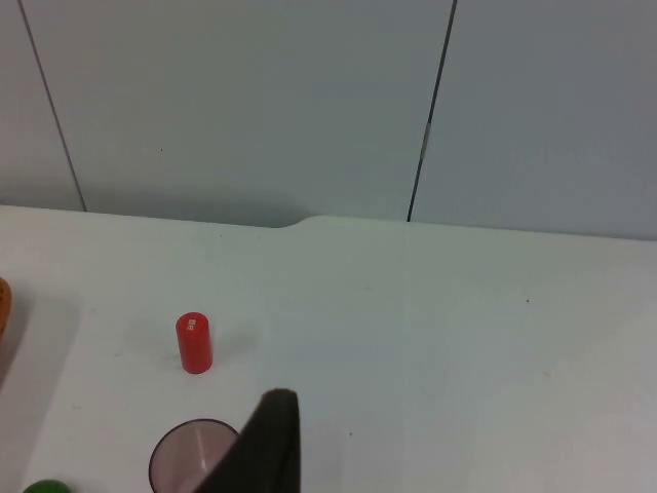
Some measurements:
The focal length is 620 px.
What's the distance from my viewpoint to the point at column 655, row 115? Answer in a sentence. Seen from the camera, the point at column 655, row 115 lies at a depth of 64 cm.
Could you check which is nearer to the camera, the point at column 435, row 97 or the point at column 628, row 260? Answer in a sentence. In this photo, of the point at column 435, row 97 and the point at column 628, row 260, the one closer to the camera is the point at column 435, row 97.
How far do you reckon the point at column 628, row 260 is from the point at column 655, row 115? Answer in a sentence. The Euclidean distance from the point at column 628, row 260 to the point at column 655, row 115 measures 19 cm.
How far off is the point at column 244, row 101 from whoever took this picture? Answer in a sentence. In camera coordinates, the point at column 244, row 101 has a depth of 65 cm.
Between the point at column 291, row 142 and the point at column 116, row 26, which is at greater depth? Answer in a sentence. Of the pair the point at column 291, row 142 and the point at column 116, row 26, the one farther out is the point at column 291, row 142.
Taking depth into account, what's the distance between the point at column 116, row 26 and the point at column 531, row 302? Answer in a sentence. The point at column 116, row 26 and the point at column 531, row 302 are 51 cm apart.
